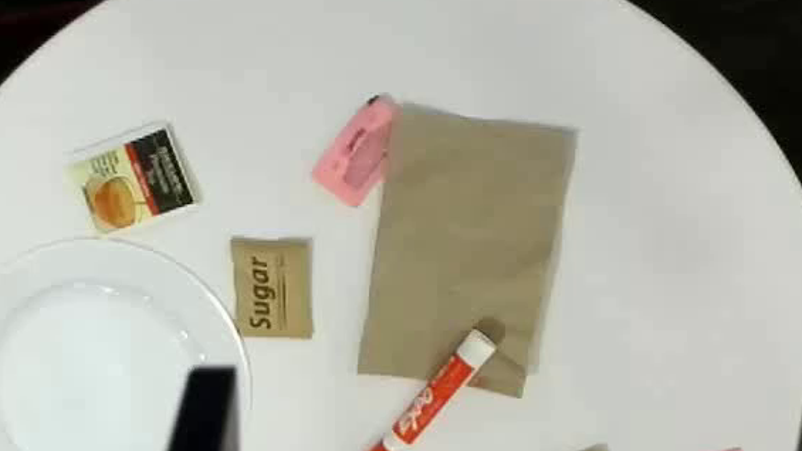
How broad is the Sugar packet @ (273, 288)?
Answer: 47 mm.
what is distance between the pale plate @ (85, 370) and the red marker @ (426, 406)
Answer: 212 mm.
please estimate depth for the pale plate @ (85, 370)
Answer: 647 mm.
Measure how far the Sugar packet @ (273, 288) and the tan sheet @ (469, 229) are from each other.
Answer: 123 mm.
